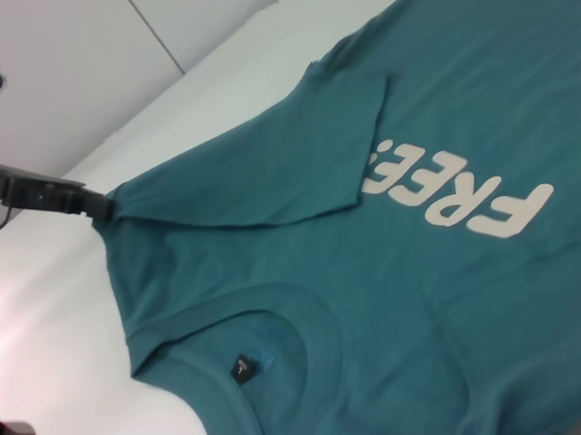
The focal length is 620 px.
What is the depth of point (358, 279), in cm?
39.6
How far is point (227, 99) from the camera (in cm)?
77.1
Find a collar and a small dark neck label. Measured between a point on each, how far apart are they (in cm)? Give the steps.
Collar: pixel (293, 318), depth ≈ 39.9 cm
Small dark neck label: pixel (241, 366), depth ≈ 39.4 cm
Gap in the image plane ≈ 4.3 cm
Depth gap = 39.9 − 39.4 = 0.5 cm
Straight-line distance = √(gap in the image plane² + depth gap²) = √(4.3² + 0.5²) = 4.3 cm
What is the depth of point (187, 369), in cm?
42.1
